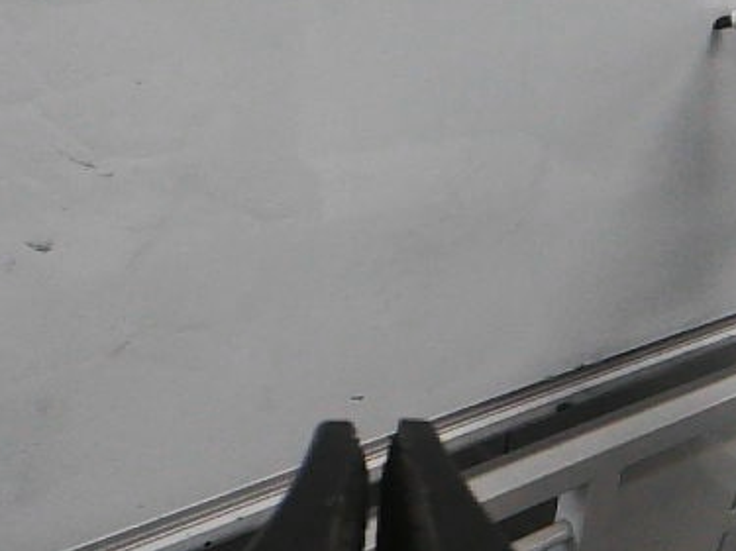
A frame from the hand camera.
Q: Depth of point <112, 177> from the viewer? A rough figure will do. Don't use digits.
A: twenty-seven centimetres
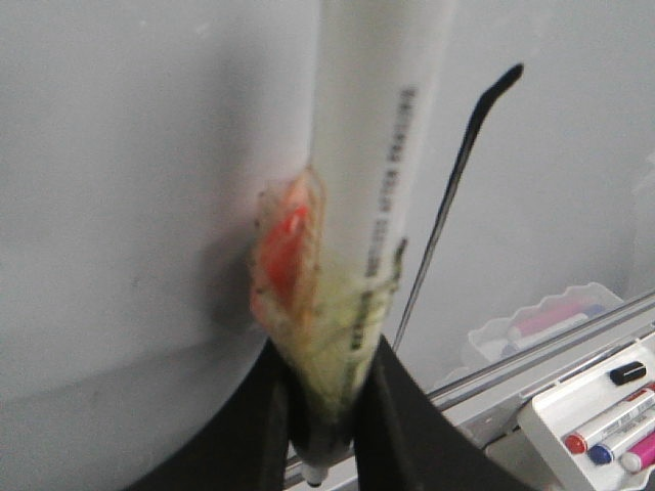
Q: Depth of point <472, 139> from the viewer? A rough figure will do. Don't use digits.
A: twelve centimetres
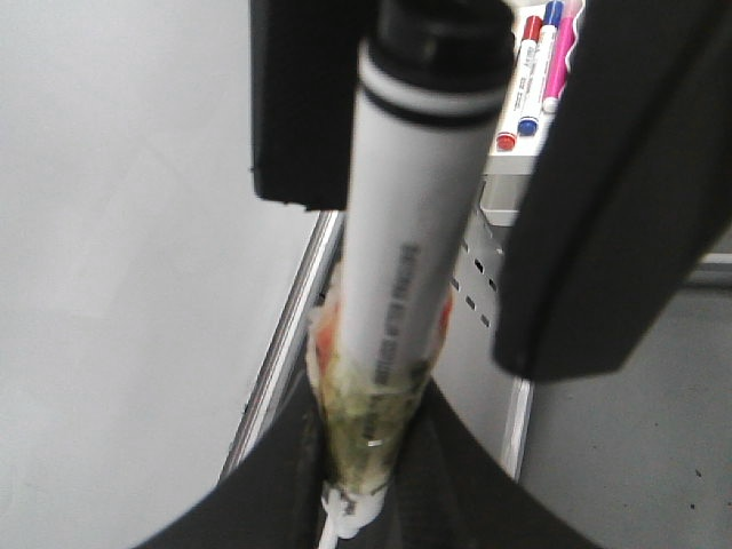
Q: Depth of point <665, 434> from the viewer? A rough figure will do. Don't use digits.
A: ninety-four centimetres
